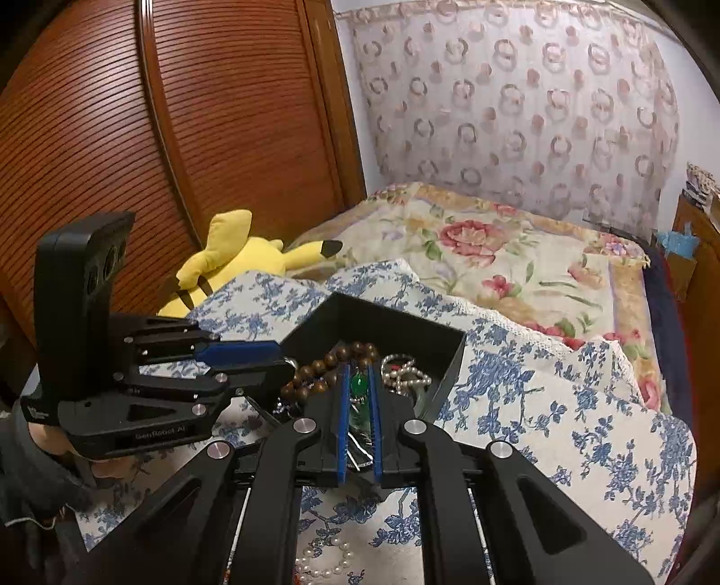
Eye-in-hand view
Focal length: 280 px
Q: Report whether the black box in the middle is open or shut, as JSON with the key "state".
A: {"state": "open"}
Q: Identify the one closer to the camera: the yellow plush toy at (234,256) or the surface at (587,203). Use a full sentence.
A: The nearer to the camera, of the yellow plush toy at (234,256) and the surface at (587,203), is the yellow plush toy at (234,256).
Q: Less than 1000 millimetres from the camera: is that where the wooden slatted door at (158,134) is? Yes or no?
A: Yes.
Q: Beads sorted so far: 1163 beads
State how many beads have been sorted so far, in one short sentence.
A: So far, 1163 beads have been sorted.
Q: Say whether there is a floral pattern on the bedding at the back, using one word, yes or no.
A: Yes
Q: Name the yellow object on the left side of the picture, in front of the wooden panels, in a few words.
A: A yellow plush toy
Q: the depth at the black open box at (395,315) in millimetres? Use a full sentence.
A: The camera sees the black open box at (395,315) at a depth of 227 millimetres.
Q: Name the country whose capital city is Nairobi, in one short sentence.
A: Nairobi is the capital of Kenya.
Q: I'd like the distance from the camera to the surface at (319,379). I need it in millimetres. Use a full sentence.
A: Along the camera's viewing axis, the surface at (319,379) is 248 millimetres out.
